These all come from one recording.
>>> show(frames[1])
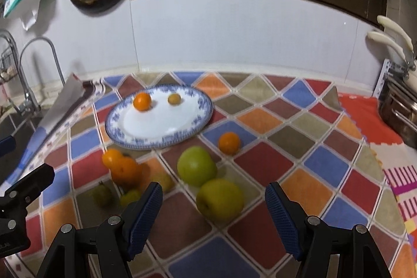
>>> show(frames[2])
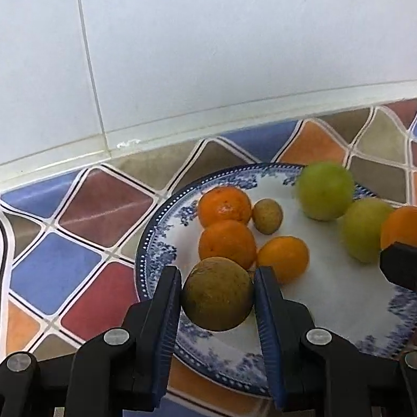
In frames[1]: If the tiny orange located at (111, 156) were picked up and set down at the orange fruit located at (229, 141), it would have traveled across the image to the right.
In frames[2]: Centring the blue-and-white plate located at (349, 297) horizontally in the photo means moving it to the left.
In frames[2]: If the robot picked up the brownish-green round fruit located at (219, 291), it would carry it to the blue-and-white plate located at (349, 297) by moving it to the right in the frame.
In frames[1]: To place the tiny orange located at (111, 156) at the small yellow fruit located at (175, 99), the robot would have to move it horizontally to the right in the image.
